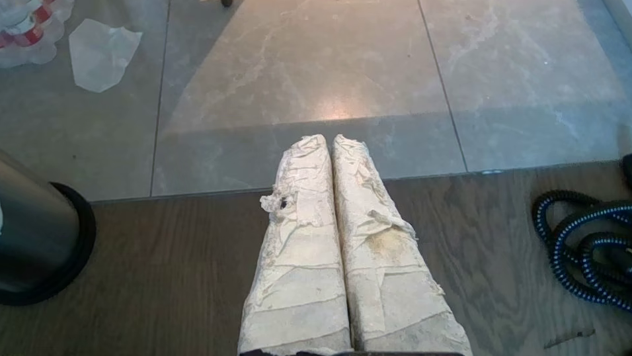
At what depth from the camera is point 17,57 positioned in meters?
0.950

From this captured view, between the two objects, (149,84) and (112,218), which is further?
(149,84)

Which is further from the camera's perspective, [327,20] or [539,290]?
[327,20]

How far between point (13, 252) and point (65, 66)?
54.6 cm

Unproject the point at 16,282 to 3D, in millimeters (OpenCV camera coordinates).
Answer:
(-492, 171, 670)

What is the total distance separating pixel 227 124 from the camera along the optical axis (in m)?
0.905

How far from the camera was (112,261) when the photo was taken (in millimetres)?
771

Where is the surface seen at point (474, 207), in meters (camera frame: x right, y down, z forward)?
(0.297, 0.055, 0.816)

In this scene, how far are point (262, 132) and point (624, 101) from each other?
0.770 metres

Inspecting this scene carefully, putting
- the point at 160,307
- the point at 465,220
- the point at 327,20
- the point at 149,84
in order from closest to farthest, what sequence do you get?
the point at 160,307 → the point at 465,220 → the point at 149,84 → the point at 327,20

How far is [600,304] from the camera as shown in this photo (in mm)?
740

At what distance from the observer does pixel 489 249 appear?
0.779 meters

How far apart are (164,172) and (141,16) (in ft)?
1.514

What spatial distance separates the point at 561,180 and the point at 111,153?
2.970ft

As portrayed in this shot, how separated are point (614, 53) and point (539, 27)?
169mm

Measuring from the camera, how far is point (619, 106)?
0.925m

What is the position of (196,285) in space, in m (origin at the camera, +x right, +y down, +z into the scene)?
(-0.213, 0.192, 0.753)

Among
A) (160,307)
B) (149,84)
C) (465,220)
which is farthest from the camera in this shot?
(149,84)

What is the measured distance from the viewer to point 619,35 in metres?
1.014

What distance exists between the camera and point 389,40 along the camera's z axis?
3.322ft

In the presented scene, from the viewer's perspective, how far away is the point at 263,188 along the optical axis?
834mm

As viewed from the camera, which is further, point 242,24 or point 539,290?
point 242,24

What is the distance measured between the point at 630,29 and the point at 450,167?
1.777 feet
